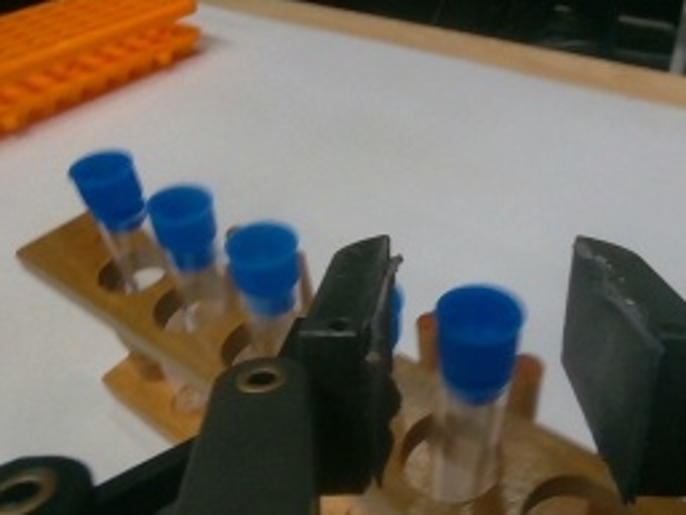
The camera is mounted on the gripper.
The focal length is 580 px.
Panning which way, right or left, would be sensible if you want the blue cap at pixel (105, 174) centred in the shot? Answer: left
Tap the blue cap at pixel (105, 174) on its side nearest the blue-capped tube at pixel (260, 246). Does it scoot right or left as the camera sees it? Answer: left
